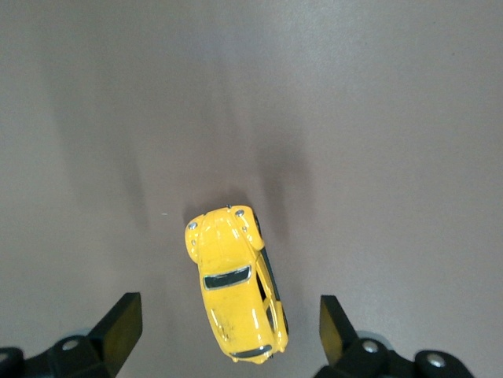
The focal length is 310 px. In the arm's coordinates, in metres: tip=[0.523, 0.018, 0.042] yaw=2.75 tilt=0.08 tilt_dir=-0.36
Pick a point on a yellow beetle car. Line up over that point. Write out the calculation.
Yellow beetle car: pixel (224, 242)
Where the gripper would land: (236, 289)
Gap right in the image ≈ -0.008 m
Gap up in the image ≈ 0.026 m
Image right, in the arm's axes = (cos(yaw), sin(yaw)) = (cos(2.75), sin(2.75)) = (-0.924, 0.382)
Image up, in the arm's axes = (-sin(yaw), cos(yaw)) = (-0.382, -0.924)
Move = gap right * image right + gap up * image up = -0.008 * (-0.924, 0.382) + 0.026 * (-0.382, -0.924) = (-0.003, -0.027) m
Target = tip + move = (0.523, 0.018) + (-0.003, -0.027) = (0.520, -0.009) m
Length of the move = sqrt((-0.003)^2 + (-0.027)^2) = 0.027 m
Lined up before moving (within 0.02 m)? 0.027 >= 0.02, so no
